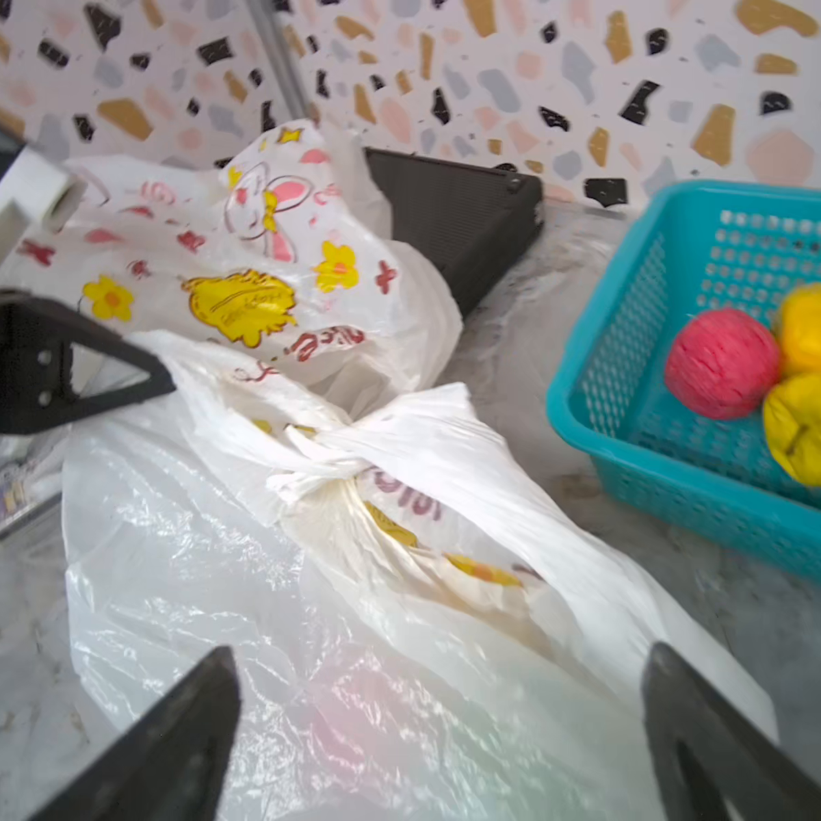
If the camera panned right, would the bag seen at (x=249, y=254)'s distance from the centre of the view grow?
Yes

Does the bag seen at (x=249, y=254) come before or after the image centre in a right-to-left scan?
After

